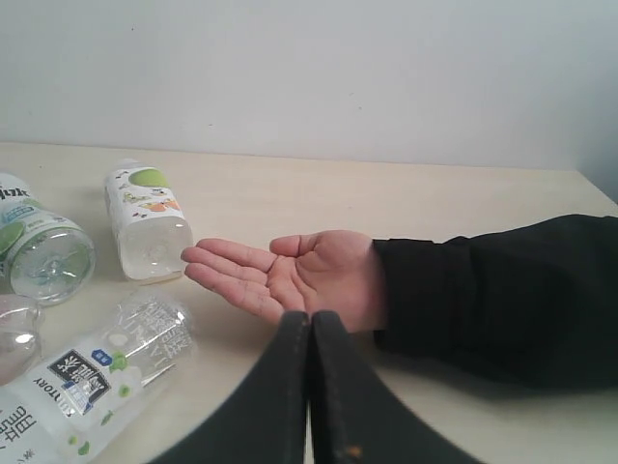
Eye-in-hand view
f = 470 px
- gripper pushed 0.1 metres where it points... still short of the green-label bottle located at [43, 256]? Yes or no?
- Yes.
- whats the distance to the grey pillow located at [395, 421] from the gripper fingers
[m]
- Not visible.
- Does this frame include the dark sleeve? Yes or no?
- Yes.
